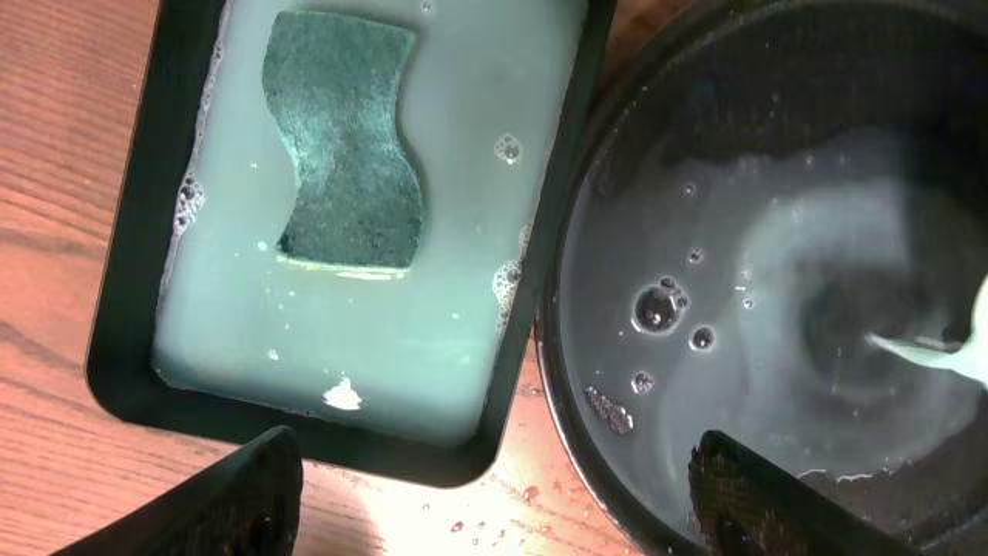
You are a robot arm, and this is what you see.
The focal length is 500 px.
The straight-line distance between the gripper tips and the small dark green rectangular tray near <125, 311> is 22.0 centimetres.
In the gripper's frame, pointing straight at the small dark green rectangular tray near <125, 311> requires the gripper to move down.
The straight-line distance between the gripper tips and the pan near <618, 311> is 19.1 centimetres.
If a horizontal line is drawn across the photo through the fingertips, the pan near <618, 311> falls above it.
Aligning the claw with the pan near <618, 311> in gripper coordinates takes 6.6 centimetres right and 6.4 centimetres down.
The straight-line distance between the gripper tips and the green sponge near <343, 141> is 19.0 centimetres.
